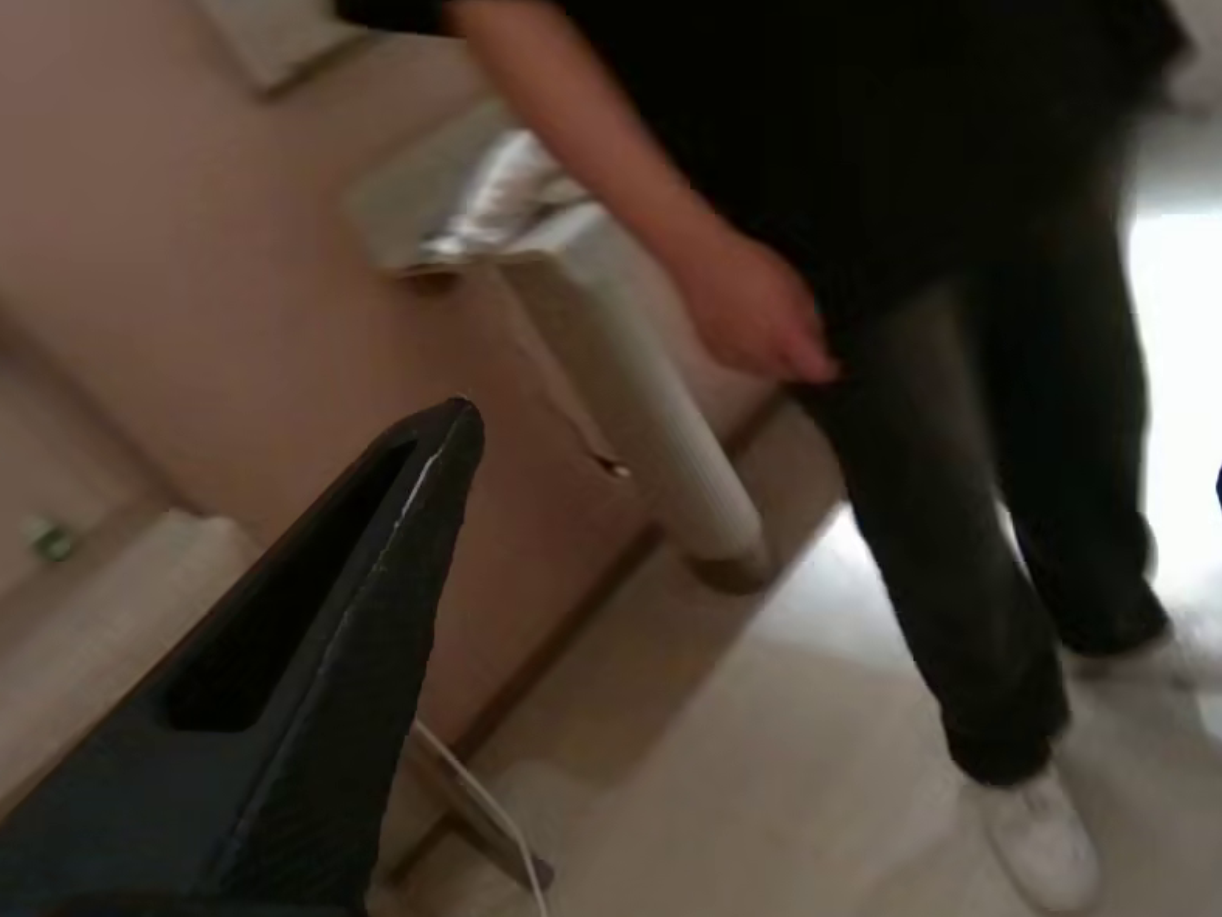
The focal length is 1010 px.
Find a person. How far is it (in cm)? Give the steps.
Pixel: (921, 228)
Edges: (749, 375), (1186, 37)
Span in the image = sqrt((1186 - 749)^2 + (375 - 37)^2) = 552 px
Actual span ≈ 46.3 cm
Distance = focal length * actual span / span in the image = 1010 * 46.3 / 552 = 84.7 cm
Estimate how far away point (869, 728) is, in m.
1.493
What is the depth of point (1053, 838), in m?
1.146
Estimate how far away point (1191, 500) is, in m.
1.588
